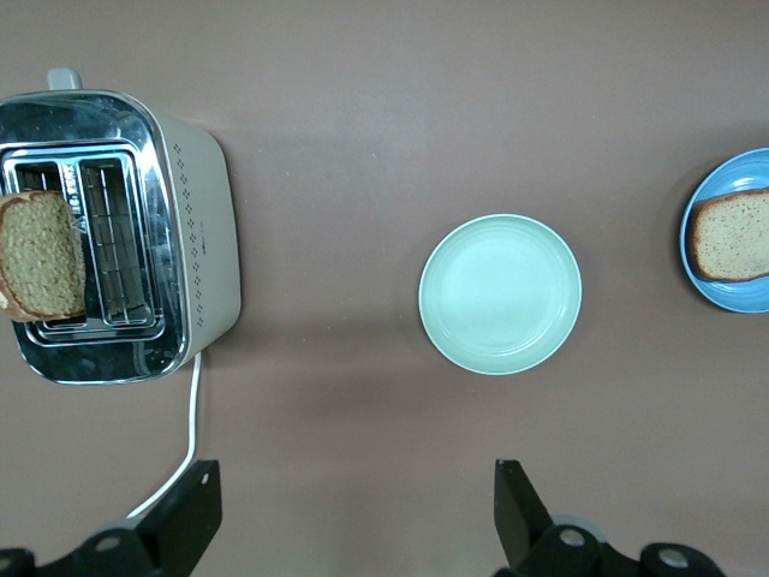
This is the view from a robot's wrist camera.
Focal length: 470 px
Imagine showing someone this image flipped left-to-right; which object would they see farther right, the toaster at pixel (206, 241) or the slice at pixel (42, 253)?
the slice

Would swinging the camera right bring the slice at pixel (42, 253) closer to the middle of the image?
no

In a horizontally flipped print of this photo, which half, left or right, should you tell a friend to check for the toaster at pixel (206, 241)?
right

